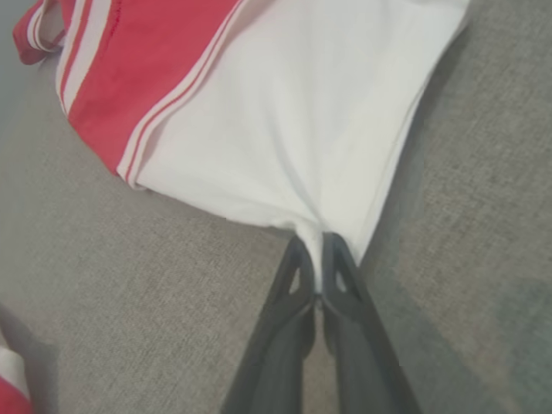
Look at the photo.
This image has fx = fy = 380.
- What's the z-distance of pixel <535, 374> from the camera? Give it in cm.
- 9.3 cm
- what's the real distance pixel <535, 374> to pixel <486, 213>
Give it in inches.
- 1.8 in
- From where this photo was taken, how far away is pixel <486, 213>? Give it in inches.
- 4.2 in
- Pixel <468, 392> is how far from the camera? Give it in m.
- 0.098 m
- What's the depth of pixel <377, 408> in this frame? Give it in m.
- 0.058 m
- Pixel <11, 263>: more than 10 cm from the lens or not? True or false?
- true
